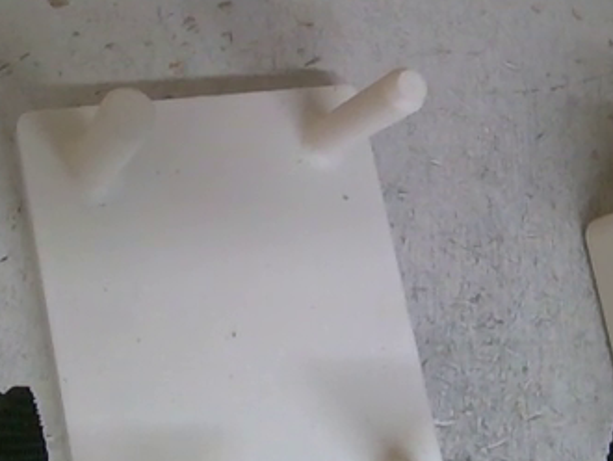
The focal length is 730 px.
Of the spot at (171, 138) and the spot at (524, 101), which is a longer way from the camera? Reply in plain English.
I think the spot at (524, 101).
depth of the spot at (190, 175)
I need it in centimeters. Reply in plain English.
Close to 23.7 cm.
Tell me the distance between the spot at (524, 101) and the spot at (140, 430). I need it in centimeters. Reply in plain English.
Close to 21.4 cm.
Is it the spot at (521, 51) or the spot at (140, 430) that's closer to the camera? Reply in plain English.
Pretty sure it's the spot at (140, 430).
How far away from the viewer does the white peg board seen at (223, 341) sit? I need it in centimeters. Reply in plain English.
Close to 23.3 cm.
